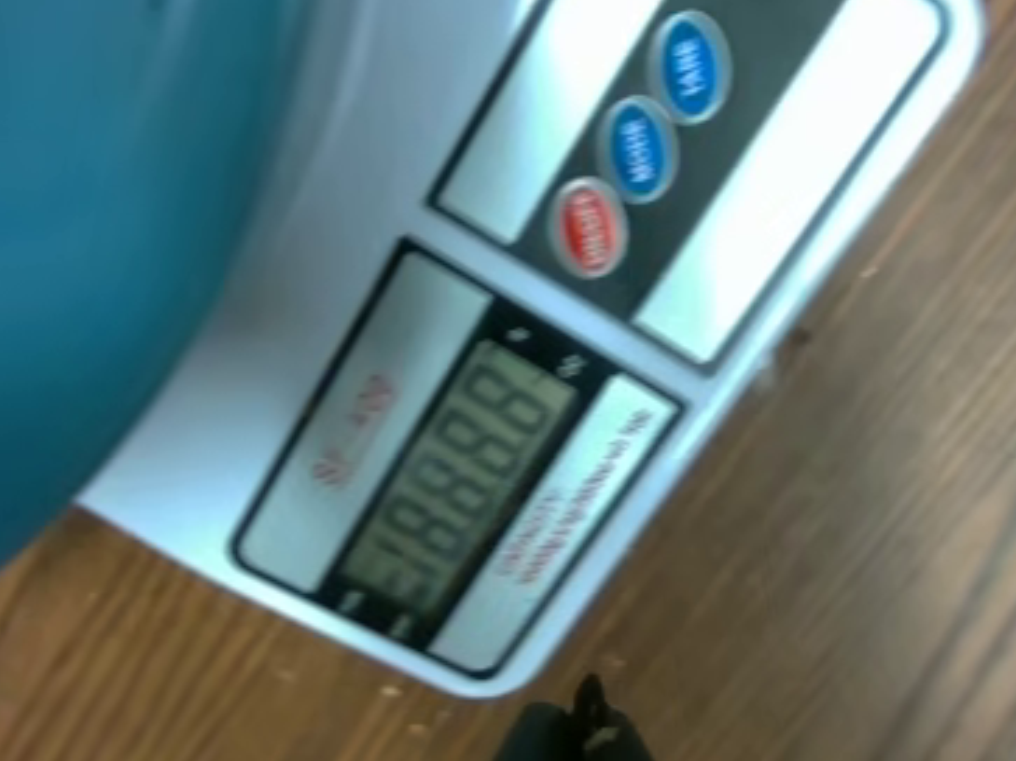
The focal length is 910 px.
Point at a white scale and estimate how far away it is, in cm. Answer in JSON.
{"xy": [617, 113], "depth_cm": 14.0}
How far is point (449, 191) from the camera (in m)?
0.143
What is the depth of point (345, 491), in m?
0.160
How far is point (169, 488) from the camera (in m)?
0.159
